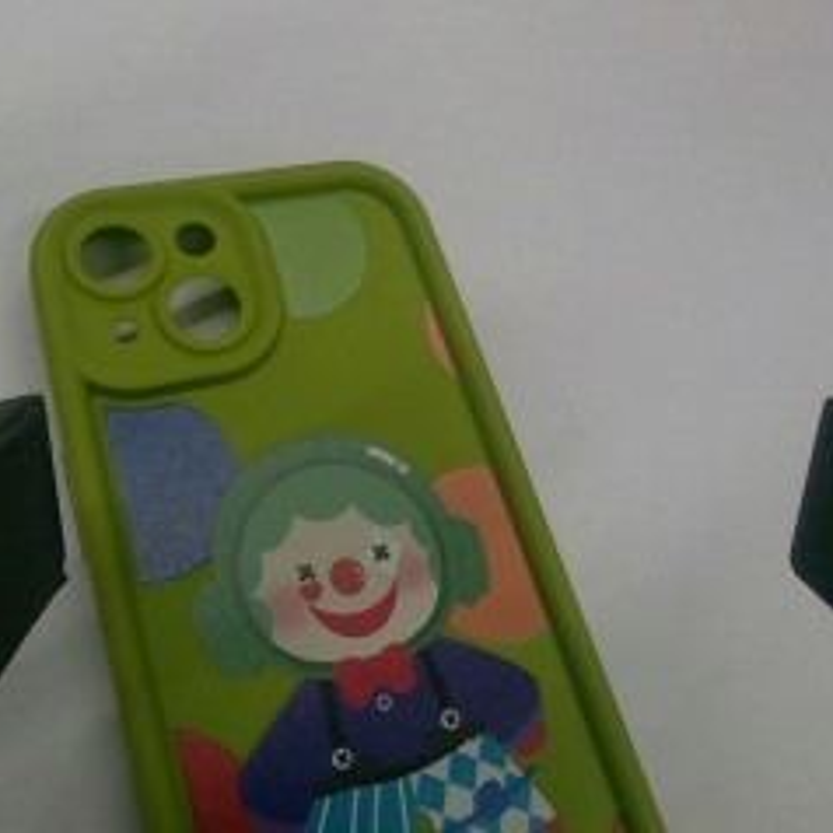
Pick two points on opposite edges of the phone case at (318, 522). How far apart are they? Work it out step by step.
Real size: about 7.5 cm
Endpoints: (92, 576), (524, 475)
Apparent size = sqrt((524 - 92)^2 + (576 - 475)^2) = 444 px
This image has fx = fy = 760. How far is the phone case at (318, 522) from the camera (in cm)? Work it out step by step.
Depth = focal length * real size / apparent size = 760 * 7.5 / 444 = 12.8 cm
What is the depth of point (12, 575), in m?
0.081
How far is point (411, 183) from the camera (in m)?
0.169
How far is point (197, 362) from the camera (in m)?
0.131
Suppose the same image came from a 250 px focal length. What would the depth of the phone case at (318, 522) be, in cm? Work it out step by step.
Depth = focal length * real size / apparent size = 250 * 7.5 / 444 = 4.2 cm
